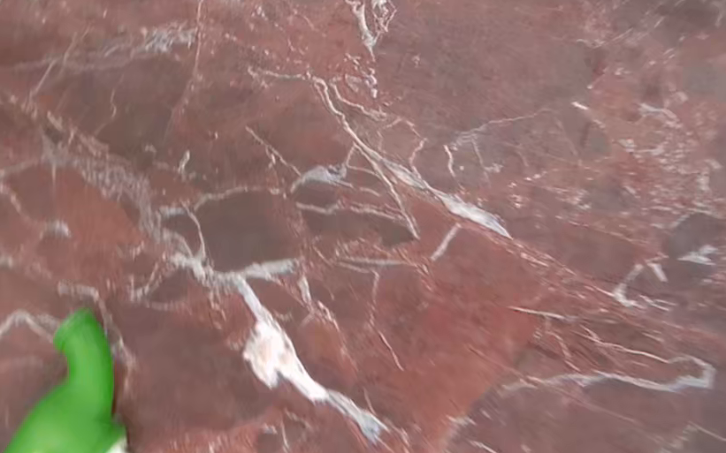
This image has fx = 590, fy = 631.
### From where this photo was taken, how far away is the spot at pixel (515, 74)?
Its depth is about 0.329 m.

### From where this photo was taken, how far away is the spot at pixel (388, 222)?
Its depth is about 0.296 m.

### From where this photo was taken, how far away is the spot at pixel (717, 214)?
Its depth is about 0.338 m.

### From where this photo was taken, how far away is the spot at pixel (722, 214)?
Its depth is about 0.339 m.

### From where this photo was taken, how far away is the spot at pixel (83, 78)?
Its depth is about 0.271 m.

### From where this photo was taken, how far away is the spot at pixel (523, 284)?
Its depth is about 0.306 m.

